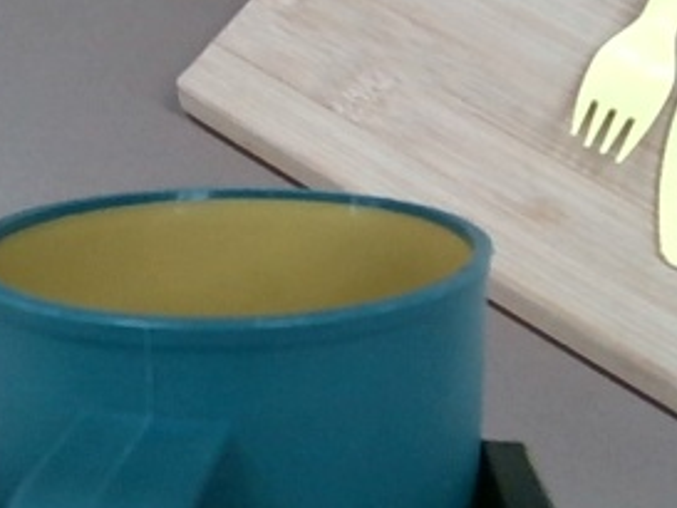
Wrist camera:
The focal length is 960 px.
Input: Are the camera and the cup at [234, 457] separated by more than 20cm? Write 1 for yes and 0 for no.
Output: 0
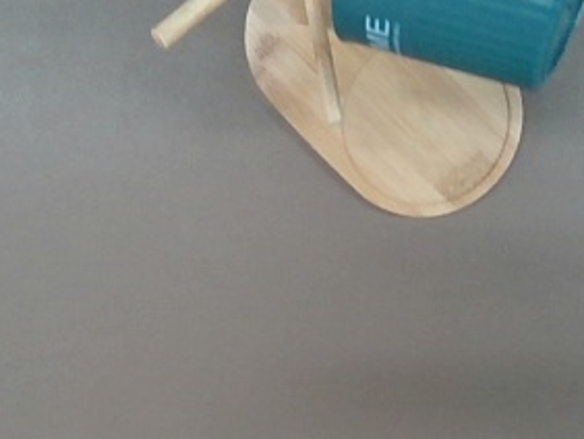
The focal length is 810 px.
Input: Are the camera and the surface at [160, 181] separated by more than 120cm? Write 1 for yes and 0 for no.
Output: 0
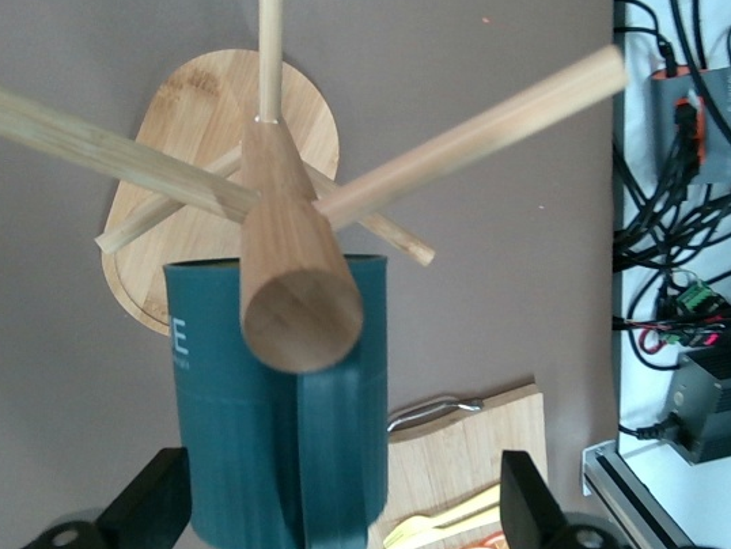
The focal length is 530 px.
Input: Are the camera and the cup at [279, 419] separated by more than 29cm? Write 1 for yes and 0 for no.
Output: 0
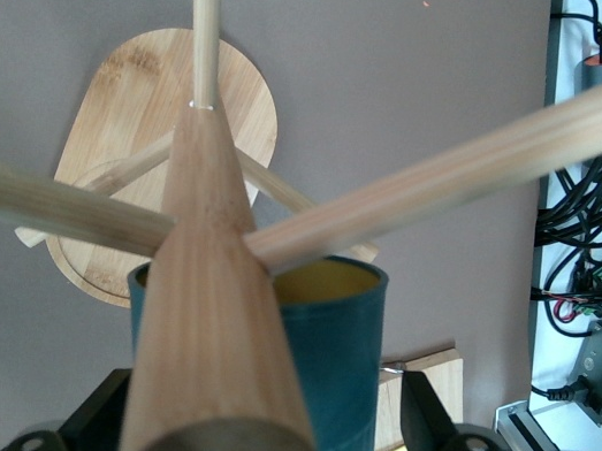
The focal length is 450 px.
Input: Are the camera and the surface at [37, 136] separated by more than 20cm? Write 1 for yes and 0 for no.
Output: 1
